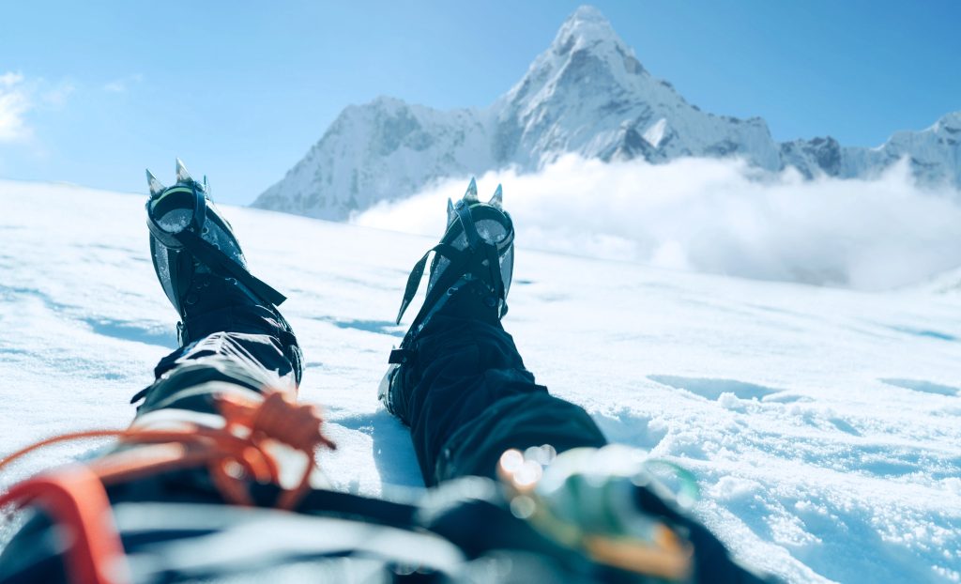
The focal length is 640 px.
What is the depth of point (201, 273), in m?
0.74
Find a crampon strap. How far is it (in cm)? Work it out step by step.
Location: (456, 268)
Endpoints: (395, 321), (487, 242)
Apparent size = sqrt((487 - 395)^2 + (321 - 242)^2) = 121 px
Real size: about 15.0 cm
Distance from the camera = focal length * real size / apparent size = 640 * 15.0 / 121 = 79.3 cm
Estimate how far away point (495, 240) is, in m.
0.81
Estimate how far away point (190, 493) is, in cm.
30.5
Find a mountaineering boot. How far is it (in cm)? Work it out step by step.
Location: (458, 275)
Endpoints: (384, 402), (503, 191)
Apparent size = sqrt((503 - 384)^2 + (402 - 191)^2) = 242 px
Real size: about 30.0 cm
Distance from the camera = focal length * real size / apparent size = 640 * 30.0 / 242 = 79.3 cm
